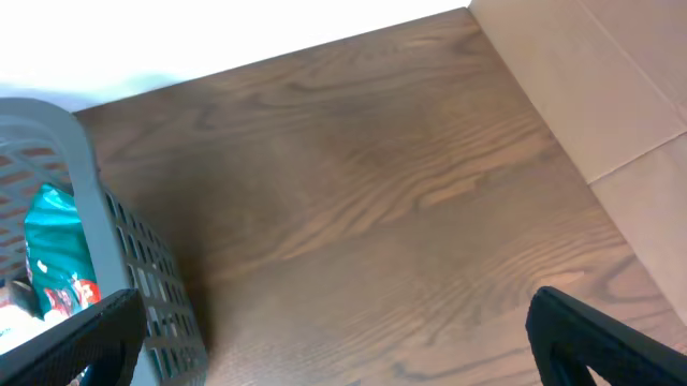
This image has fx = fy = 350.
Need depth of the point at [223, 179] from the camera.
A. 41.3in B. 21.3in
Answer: B
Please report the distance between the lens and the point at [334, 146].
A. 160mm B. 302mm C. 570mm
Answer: C
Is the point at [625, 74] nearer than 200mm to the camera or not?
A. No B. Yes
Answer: A
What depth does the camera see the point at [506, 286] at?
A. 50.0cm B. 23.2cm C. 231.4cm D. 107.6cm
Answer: A
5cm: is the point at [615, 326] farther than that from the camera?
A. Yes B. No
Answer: A
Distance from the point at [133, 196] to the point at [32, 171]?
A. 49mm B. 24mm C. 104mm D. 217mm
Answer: D
